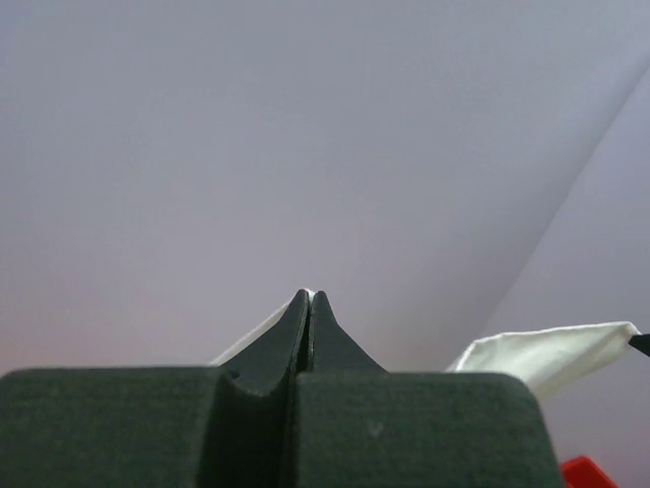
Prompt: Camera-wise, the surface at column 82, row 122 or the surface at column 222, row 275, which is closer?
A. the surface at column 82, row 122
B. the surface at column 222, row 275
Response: A

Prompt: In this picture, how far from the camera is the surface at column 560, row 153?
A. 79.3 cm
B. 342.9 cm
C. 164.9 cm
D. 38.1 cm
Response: A

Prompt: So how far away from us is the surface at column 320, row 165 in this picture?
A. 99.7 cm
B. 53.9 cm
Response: B

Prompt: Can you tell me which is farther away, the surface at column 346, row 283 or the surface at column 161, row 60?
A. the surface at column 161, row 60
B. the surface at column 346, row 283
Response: B

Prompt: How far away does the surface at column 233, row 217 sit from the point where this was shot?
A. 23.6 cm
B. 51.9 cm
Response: B

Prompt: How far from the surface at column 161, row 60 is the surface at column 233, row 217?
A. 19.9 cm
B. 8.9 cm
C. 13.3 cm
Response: A

